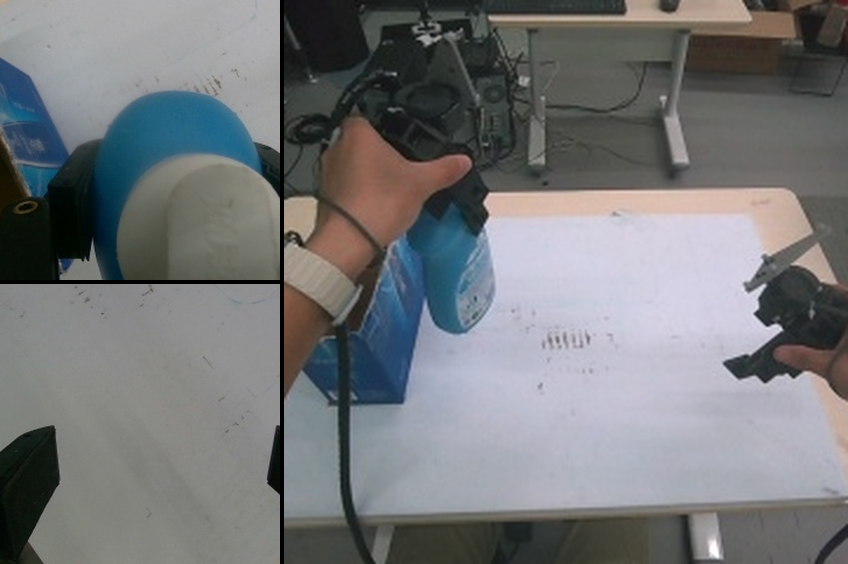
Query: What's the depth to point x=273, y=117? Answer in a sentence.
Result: Point x=273, y=117 appears at a camera distance of 0.389 meters.
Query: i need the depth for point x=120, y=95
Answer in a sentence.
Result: Relative to the camera, point x=120, y=95 sits at a depth of 0.391 meters.
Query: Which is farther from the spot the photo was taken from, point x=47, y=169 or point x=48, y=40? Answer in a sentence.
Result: Of point x=47, y=169 and point x=48, y=40, the camera is farther from point x=48, y=40.
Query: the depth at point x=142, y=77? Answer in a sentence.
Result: Measured from the camera, point x=142, y=77 is 0.391 meters away.
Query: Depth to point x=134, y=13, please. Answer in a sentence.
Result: Point x=134, y=13 lies at roughly 0.393 meters from the camera.
